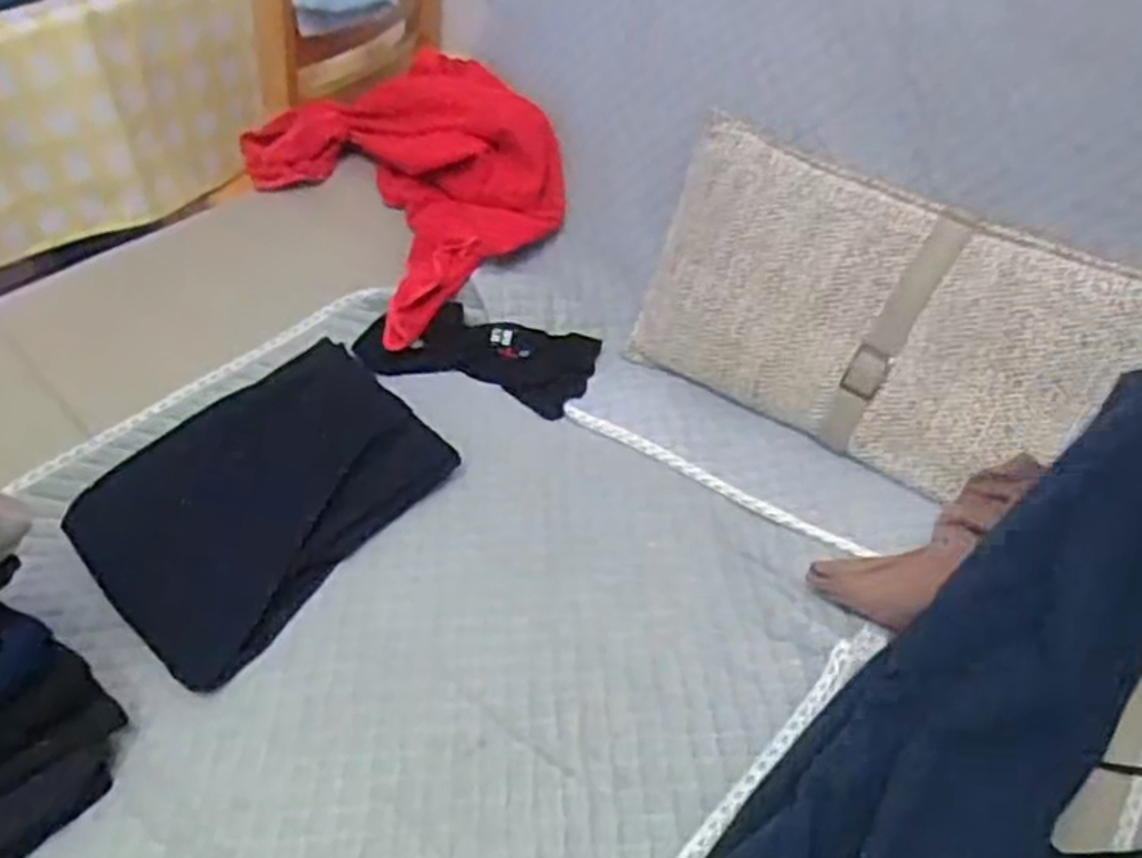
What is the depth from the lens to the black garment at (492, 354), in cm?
121.5
